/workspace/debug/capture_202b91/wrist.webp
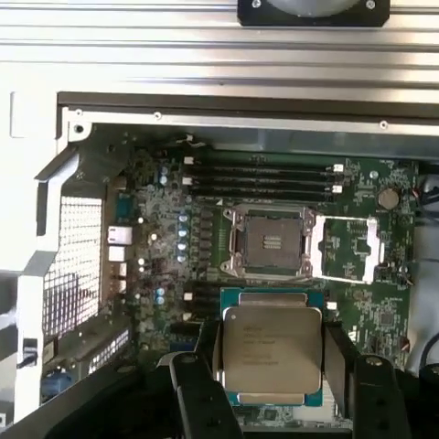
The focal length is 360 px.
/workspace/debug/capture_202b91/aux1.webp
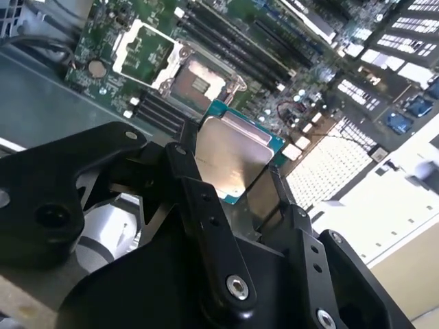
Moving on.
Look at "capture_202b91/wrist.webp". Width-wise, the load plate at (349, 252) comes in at 0.07 m.
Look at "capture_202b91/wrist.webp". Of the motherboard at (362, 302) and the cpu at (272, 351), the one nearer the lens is the cpu.
